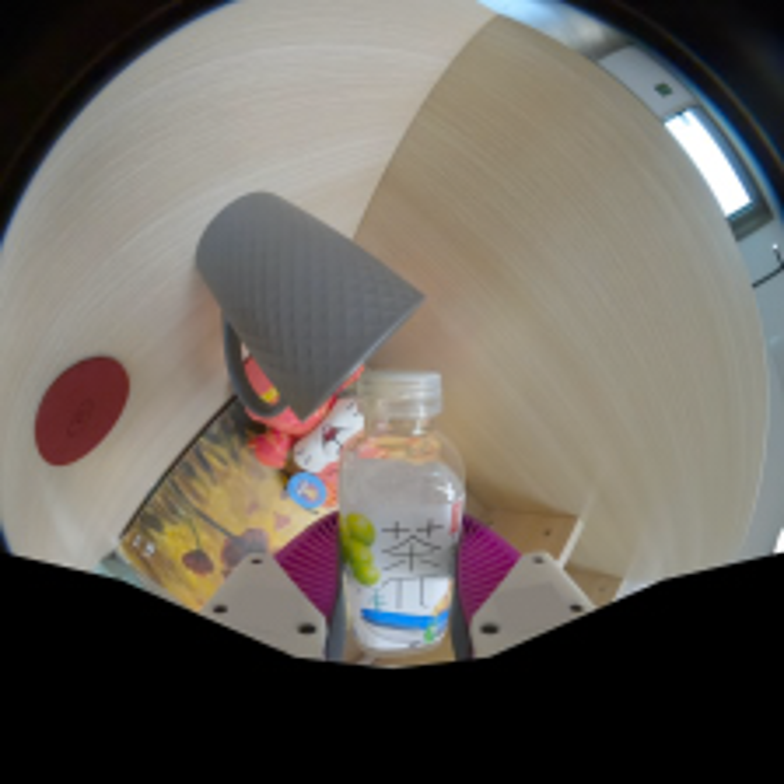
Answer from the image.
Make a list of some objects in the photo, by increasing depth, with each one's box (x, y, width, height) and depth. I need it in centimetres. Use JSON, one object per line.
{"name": "gray textured mug", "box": [196, 192, 228, 228], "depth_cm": 11.4}
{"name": "yellow floral picture board", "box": [116, 402, 213, 210], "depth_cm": 34.4}

